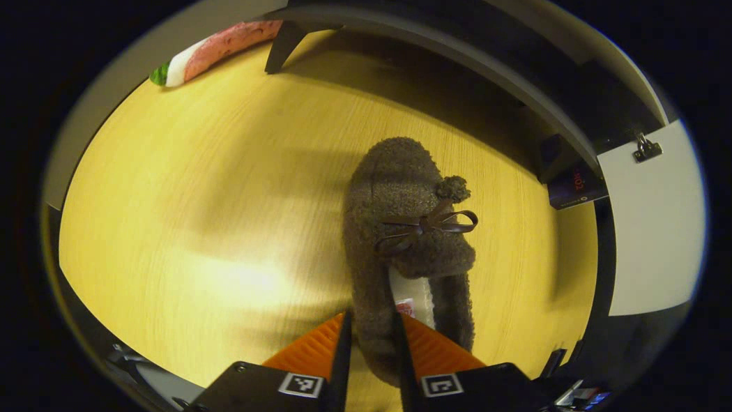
Query: Which is further into the scene, the wooden floor seen at (206, 215) or the point at (527, 171)?
Result: The point at (527, 171)
Query: Along the viewing direction, how far away is the point at (286, 286)?
Result: Roughly 159 millimeters
Query: For the point at (236, 243) and the point at (498, 265), whose distance to the camera is larger?
Result: The point at (498, 265)
Query: Compute the depth of the point at (343, 120) in camera coordinates.
Result: Roughly 221 millimeters
Query: The point at (527, 171) and the wooden floor seen at (206, 215): distance?
Result: Roughly 433 millimeters
